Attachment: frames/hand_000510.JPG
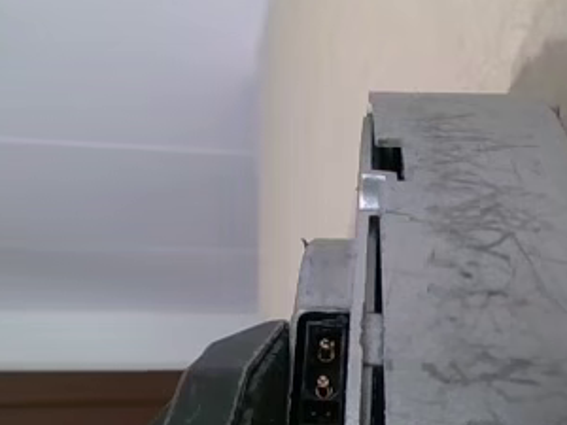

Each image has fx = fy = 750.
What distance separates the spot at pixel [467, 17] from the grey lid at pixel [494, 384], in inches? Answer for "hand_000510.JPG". 4.9 inches
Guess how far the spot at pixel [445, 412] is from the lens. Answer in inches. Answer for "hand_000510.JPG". 2.9 inches
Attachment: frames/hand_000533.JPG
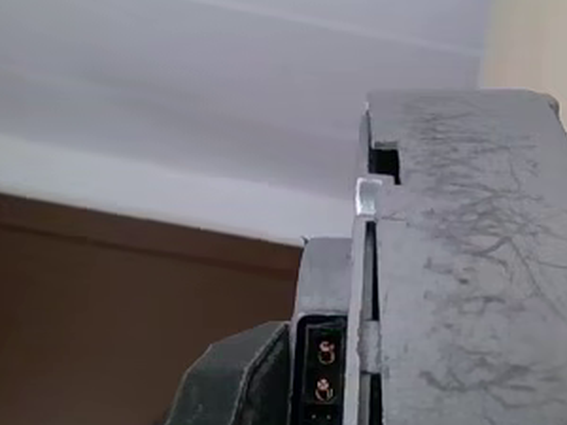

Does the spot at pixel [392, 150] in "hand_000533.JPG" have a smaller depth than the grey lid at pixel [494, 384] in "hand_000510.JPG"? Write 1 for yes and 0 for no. 0
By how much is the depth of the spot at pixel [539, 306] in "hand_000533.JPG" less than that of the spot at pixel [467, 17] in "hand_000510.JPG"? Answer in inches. 3.7 inches
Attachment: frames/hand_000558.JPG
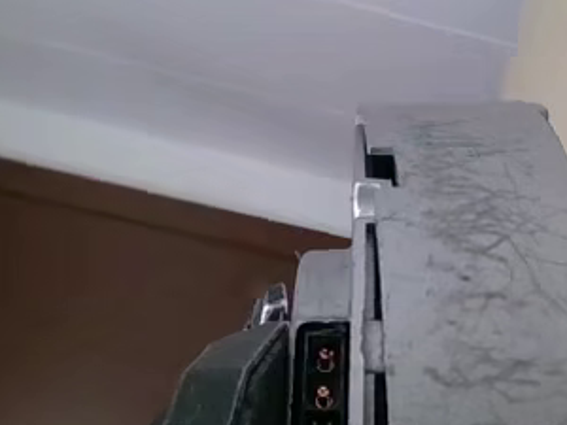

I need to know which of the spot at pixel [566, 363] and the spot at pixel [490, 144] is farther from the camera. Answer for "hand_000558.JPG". The spot at pixel [490, 144]
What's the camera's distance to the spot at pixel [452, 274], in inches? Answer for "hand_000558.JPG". 3.5 inches
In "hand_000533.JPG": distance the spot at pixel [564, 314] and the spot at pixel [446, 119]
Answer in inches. 1.5 inches
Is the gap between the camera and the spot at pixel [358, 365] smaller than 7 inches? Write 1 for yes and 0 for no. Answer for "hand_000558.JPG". 1
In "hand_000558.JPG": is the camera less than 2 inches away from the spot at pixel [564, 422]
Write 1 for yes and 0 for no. 0
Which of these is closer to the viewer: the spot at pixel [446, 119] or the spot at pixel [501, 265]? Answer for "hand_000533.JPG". The spot at pixel [501, 265]
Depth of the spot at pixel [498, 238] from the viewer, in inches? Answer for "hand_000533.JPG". 3.6 inches
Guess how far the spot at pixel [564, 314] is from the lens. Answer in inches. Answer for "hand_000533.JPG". 3.3 inches
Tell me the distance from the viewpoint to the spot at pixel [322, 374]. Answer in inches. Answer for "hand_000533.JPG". 3.6 inches
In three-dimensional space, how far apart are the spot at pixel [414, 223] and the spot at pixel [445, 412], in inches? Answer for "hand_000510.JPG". 0.9 inches
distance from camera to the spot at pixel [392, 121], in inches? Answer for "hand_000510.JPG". 4.2 inches
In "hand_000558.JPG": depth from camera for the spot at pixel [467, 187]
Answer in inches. 4.0 inches
